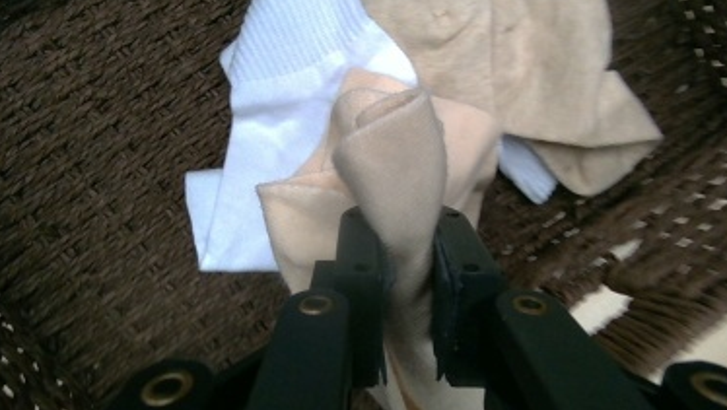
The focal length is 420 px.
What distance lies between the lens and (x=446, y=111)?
0.182 meters

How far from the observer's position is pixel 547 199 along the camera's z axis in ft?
0.777

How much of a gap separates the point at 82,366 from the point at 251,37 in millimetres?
176

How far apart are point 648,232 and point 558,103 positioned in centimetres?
7.2

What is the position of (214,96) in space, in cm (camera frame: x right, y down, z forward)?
(-7.4, -5.4, 20.9)

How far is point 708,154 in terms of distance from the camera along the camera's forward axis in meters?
0.215

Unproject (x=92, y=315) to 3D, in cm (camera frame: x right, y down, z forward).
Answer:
(-13.2, 5.4, 20.2)

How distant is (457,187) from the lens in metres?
0.177

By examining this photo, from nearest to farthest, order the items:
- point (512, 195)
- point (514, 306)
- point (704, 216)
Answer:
point (514, 306) < point (704, 216) < point (512, 195)

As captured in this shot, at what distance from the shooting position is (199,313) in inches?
8.27

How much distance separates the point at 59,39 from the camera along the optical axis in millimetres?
196

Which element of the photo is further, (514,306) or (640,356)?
(640,356)

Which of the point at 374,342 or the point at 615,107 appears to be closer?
the point at 374,342

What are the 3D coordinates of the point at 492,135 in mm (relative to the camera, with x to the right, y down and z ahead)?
(57, -31, 185)

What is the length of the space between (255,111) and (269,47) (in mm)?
30

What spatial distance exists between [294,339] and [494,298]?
0.037 metres

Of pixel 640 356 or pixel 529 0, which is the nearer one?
pixel 640 356

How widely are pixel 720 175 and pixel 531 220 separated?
0.085 m

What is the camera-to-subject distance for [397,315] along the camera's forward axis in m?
0.102

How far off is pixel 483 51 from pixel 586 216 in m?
0.112

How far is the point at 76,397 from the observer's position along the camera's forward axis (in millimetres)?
192

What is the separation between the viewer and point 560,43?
0.206 metres

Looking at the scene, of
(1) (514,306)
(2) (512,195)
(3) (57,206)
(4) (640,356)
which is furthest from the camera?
(2) (512,195)
